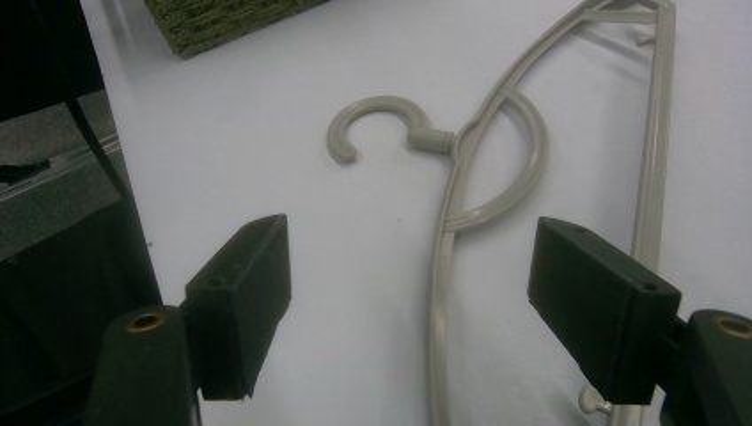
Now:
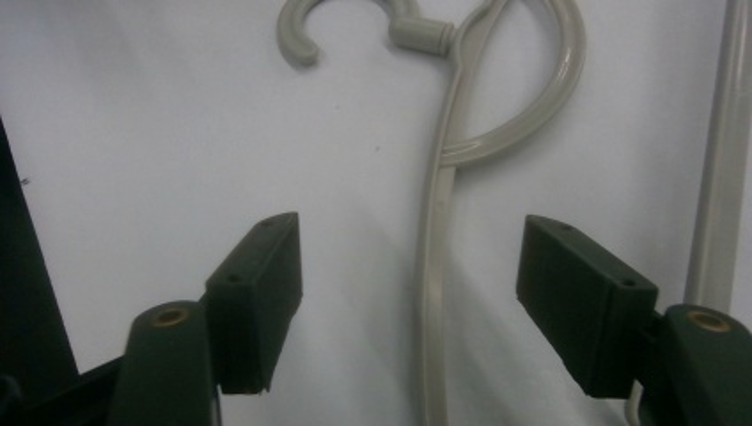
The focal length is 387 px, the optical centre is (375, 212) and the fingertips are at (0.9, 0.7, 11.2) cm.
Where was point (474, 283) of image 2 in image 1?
[470, 315]
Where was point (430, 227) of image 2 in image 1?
[436, 275]
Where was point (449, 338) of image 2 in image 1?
[452, 356]
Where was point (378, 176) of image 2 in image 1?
[398, 240]
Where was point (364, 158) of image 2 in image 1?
[388, 228]
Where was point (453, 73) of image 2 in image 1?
[453, 165]
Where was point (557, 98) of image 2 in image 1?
[531, 177]
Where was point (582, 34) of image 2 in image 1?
[545, 133]
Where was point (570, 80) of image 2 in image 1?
[540, 164]
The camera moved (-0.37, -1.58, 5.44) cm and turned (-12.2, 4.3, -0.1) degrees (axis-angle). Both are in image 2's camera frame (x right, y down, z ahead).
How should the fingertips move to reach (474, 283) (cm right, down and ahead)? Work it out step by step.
Same point in image 1: (470, 315)
Lens distortion: small
Without the rotation = (470, 315) rotated by (12.2, -4.3, 0.1) degrees = (437, 229)
Parallax in y = 229 - 283 = -54 px
Pixels from centre = 229 - 212 = 17 px
Depth = (focal length * move down - pixels from centre * move ahead) / parallax = (387 * (-1.58) - 17 * 5.44) / (-54) = (-611.46 - 92.48) / (-54) = -703.94 / (-54) = 13.0 cm
Right of the camera = (x - centre x) * depth / focal length = (474 - 375) * 13.0 / 387 = 3.3 cm
Down from the camera = (y - centre y) * depth / focal length = (283 - 212) * 13.0 / 387 = 2.4 cm
From the fingertips = (right, down, depth) - fingertips = (3.3, 2.4, 13.0) - (0.9, 0.7, 11.2) = (2.4, 1.7, 1.8) cm
Between the fingers? no
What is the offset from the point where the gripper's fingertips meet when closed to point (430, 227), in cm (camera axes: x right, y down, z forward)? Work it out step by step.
Same point in image 1: (436, 275)
Lens distortion: small
Without the rotation = (436, 275) rotated by (12.2, -4.3, 0.1) degrees = (406, 192)
Parallax in y = 192 - 227 = -35 px
Pixels from centre = 192 - 212 = -20 px
Depth = (focal length * move down - pixels from centre * move ahead) / parallax = (387 * (-1.58) - (-20) * 5.44) / (-35) = (-611.46 - (-108.8)) / (-35) = -502.66 / (-35) = 14.4 cm
Right of the camera = (x - centre x) * depth / focal length = (430 - 375) * 14.4 / 387 = 2.0 cm
Down from the camera = (y - centre y) * depth / focal length = (227 - 212) * 14.4 / 387 = 0.6 cm
From the fingertips = (right, down, depth) - fingertips = (2.0, 0.6, 14.4) - (0.9, 0.7, 11.2) = (1.1, -0.1, 3.2) cm
Between the fingers? no
